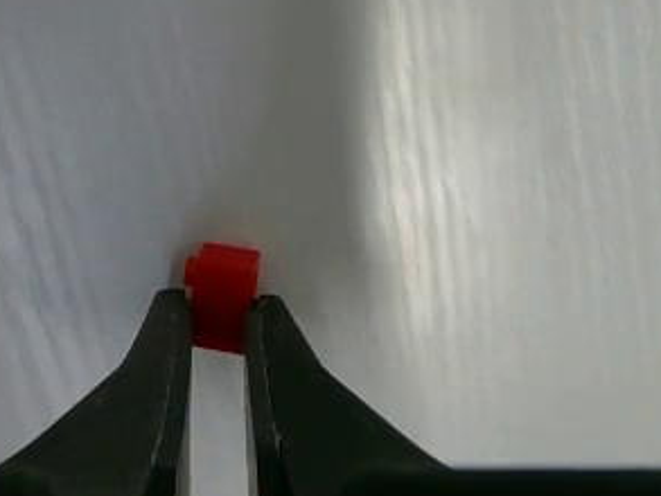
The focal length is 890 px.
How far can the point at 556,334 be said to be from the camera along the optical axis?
0.518 ft

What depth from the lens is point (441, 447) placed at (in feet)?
0.546

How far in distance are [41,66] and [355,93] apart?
4.8 cm

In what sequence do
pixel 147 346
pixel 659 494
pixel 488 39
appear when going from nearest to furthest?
pixel 659 494 → pixel 147 346 → pixel 488 39

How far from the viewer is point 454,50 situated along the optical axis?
135 mm

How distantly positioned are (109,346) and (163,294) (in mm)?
21

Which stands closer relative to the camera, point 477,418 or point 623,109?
point 623,109

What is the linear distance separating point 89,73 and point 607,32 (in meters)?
0.079

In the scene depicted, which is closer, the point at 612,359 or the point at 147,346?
the point at 147,346

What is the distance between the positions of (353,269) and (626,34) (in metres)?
0.056

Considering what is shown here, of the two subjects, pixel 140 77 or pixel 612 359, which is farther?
pixel 612 359

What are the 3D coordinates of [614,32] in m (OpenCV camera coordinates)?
(0.042, -0.033, 0.136)

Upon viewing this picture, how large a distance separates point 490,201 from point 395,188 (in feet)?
0.051

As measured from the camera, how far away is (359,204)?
0.145 metres

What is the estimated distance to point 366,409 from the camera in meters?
0.096

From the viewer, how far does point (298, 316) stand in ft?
0.501

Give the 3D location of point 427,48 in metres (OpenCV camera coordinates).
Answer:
(0.014, -0.030, 0.135)

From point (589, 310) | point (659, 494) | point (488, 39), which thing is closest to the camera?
point (659, 494)

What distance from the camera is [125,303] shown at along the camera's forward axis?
14.9 centimetres

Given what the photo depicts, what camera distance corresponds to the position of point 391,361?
158 mm

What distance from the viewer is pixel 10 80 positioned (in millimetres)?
131

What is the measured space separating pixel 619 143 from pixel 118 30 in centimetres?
8.0

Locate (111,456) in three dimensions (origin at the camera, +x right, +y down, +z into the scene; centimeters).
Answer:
(-2.0, 1.9, 8.0)
